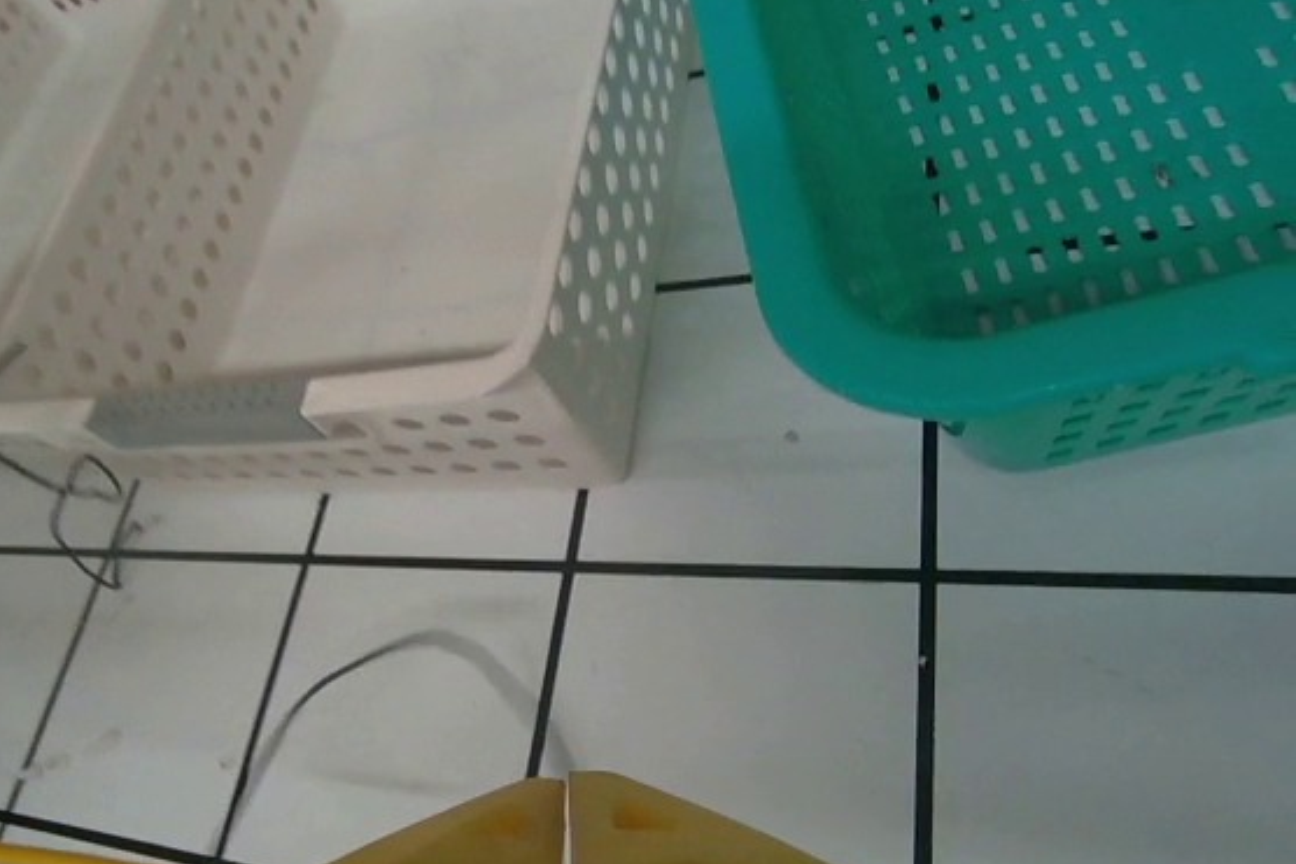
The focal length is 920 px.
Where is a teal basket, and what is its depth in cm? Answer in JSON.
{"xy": [1008, 138], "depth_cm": 27.7}
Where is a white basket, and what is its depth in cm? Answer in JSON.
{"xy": [346, 255], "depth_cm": 38.0}
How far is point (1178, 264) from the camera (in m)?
0.239
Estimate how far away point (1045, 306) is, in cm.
24.9
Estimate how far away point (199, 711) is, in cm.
30.8
